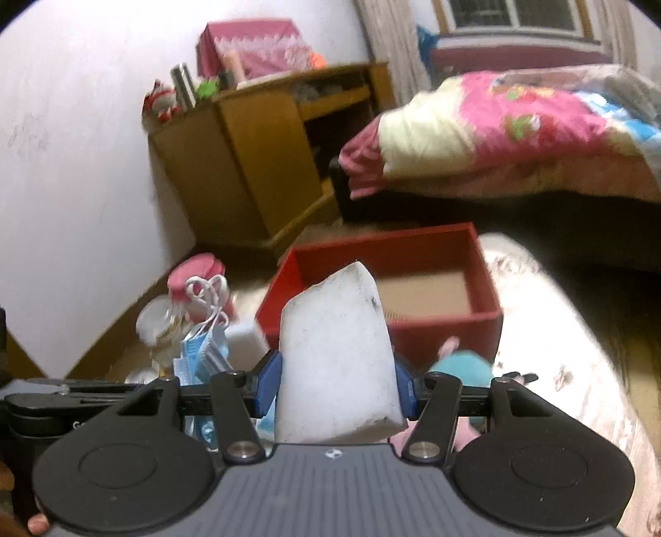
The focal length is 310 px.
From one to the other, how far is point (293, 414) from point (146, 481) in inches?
3.04

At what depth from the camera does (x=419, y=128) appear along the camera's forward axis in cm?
51.3

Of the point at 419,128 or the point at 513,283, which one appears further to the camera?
the point at 419,128

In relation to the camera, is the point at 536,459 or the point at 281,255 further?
the point at 281,255

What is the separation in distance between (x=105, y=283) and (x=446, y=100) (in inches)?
47.81

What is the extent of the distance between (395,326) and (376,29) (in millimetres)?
2919

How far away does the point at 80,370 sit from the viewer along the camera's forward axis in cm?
82.2

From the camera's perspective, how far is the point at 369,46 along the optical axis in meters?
2.305

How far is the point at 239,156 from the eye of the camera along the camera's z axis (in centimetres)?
83.0

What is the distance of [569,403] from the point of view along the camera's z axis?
0.231m

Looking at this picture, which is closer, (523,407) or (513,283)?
(523,407)

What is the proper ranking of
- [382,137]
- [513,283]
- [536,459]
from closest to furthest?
[536,459] → [513,283] → [382,137]

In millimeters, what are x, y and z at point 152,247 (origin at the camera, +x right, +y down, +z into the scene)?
(-716, -157, 1062)

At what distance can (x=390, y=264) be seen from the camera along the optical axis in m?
0.468

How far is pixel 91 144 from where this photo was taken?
0.754 metres

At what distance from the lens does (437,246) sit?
43.5 centimetres

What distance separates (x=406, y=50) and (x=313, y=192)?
6.767 feet

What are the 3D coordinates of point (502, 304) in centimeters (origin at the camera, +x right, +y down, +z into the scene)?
(22.5, 2.3, 36.5)

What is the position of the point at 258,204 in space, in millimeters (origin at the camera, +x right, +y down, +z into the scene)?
(-237, -263, 931)

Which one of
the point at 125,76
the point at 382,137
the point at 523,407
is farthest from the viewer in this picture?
the point at 125,76

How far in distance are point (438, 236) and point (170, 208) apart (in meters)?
1.085

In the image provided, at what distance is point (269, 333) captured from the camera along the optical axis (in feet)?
1.125

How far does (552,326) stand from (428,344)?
0.171 meters
